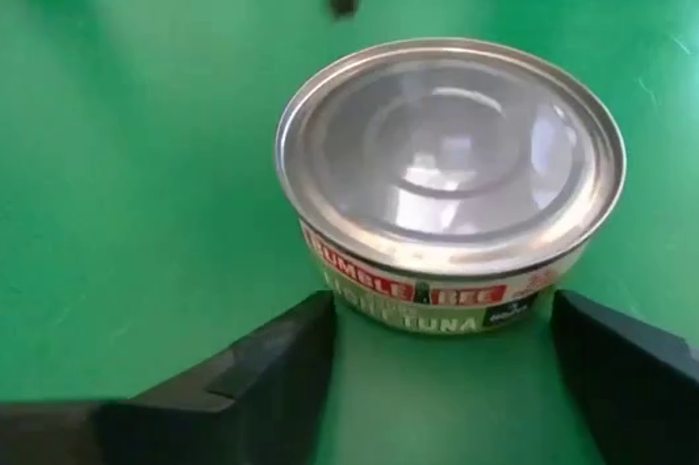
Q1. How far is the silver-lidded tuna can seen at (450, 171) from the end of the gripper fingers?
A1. 1.4 inches.

